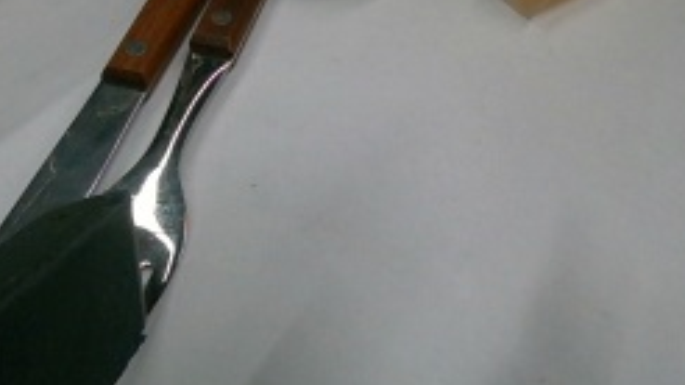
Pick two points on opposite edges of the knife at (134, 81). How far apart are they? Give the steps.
Real span ~ 1.2 cm
Opposite edges: (110, 65), (150, 91)
Span in the image = sqrt((150 - 110)**2 + (91 - 65)**2) = 48 px
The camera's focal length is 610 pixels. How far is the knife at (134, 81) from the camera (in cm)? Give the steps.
Distance = focal length * real span / span in the image = 610 * 1.2 / 48 = 15.2 cm
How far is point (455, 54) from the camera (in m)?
0.191
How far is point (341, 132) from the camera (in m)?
0.167
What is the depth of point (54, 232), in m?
0.073
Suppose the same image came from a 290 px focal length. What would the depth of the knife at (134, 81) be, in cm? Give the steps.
Distance = focal length * real span / span in the image = 290 * 1.2 / 48 = 7.2 cm
